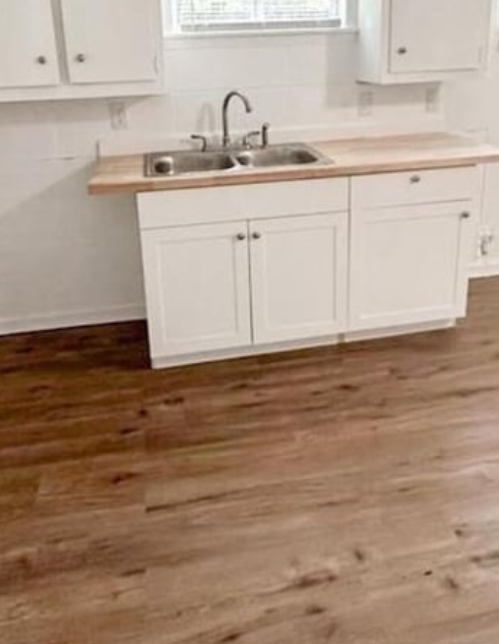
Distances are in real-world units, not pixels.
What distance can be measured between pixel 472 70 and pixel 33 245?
234 cm

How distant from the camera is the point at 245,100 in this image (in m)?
3.23

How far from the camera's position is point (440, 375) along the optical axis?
3022 millimetres

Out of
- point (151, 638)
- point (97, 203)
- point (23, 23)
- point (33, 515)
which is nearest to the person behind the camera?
point (151, 638)

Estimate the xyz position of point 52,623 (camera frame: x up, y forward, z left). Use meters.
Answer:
(-0.79, 1.91, 0.51)

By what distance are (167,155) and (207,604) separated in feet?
6.73

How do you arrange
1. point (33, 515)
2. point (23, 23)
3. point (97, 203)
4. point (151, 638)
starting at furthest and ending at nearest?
1. point (97, 203)
2. point (23, 23)
3. point (33, 515)
4. point (151, 638)

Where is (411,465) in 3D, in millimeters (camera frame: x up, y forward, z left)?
(-506, 2452, -581)

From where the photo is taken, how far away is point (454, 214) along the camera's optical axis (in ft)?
10.2

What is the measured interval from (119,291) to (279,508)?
171 cm

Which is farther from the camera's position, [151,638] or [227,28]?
[227,28]

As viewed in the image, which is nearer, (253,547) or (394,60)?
(253,547)

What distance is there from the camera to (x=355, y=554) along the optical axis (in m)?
2.07

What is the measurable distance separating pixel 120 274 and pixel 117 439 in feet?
3.70

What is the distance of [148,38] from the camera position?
2.91m

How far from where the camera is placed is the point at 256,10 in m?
3.22

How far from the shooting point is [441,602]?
189cm

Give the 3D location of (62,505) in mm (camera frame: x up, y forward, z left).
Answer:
(-598, 2353, 610)

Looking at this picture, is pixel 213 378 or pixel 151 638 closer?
pixel 151 638

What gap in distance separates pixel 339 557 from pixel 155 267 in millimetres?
1439

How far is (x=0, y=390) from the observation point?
3.07 meters

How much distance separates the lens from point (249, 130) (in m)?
3.39

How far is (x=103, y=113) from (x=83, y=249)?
0.69 m
